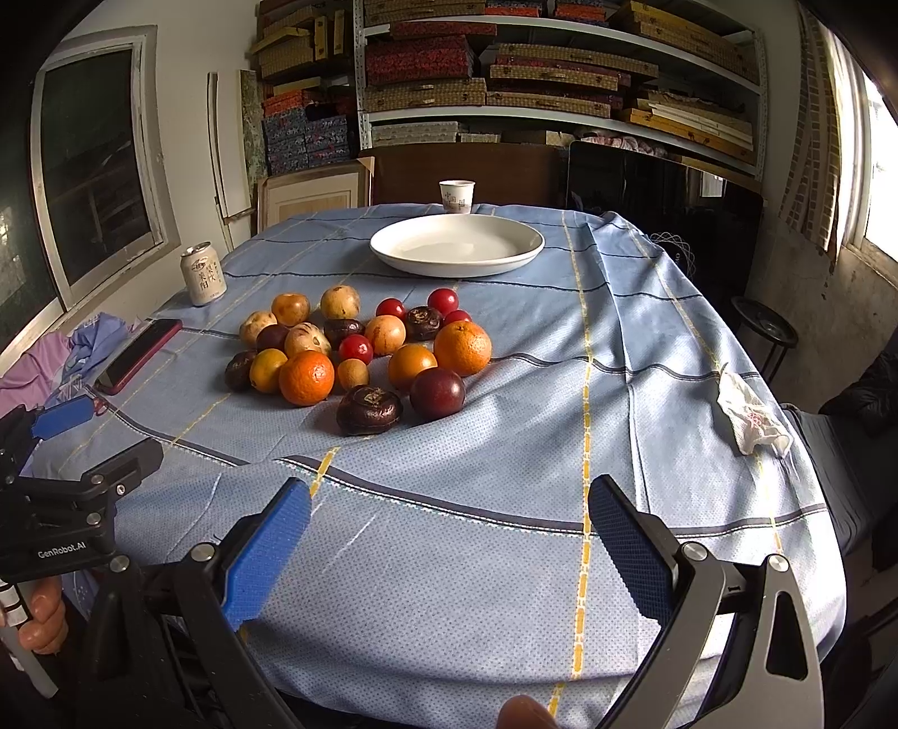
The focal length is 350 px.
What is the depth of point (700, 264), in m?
1.193
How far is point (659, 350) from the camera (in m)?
0.310
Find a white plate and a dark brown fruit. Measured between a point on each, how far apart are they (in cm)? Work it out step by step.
White plate: at (441, 247), depth ~ 52.0 cm
Dark brown fruit: at (366, 411), depth ~ 22.9 cm
Offset across the image ~ 23.9 cm
Depth offset = 52.0 - 22.9 = 29.1 cm
Straight-line distance = sqrt(offset across the image**2 + depth offset**2) = sqrt(23.9**2 + 29.1**2) = 37.7 cm
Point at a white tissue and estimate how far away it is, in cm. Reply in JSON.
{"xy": [740, 414], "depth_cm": 22.3}
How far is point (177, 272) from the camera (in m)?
1.109
